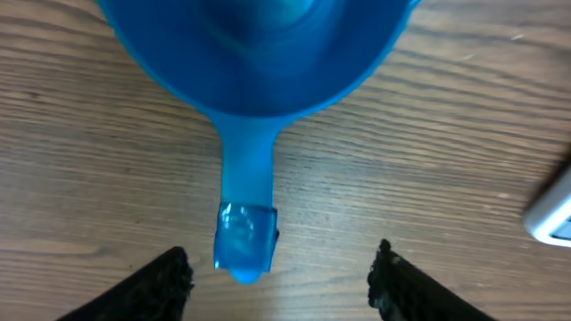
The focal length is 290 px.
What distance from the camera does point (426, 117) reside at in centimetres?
14.1

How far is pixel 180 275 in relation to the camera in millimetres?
88

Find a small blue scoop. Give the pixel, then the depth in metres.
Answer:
(259, 61), 0.123 metres

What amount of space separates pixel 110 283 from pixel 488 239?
27.1cm

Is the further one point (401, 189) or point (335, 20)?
point (401, 189)

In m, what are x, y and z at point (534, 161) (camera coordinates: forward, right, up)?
(0.151, 0.131, 0.000)

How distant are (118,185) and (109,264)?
78mm

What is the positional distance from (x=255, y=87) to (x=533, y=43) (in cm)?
12.0

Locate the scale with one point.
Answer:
(552, 214)

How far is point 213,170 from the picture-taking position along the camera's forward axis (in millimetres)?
163

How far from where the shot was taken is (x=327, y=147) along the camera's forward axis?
0.499 feet

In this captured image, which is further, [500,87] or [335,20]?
[500,87]

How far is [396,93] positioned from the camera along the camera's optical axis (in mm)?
136

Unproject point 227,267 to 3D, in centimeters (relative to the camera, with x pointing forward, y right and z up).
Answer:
(12.6, -2.6, -4.6)

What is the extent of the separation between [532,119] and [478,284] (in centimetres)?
12.7

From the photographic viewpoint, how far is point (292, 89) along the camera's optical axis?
0.105m

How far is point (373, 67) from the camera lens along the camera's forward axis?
0.084m

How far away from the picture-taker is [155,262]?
7.9 centimetres

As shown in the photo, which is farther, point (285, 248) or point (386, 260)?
point (285, 248)
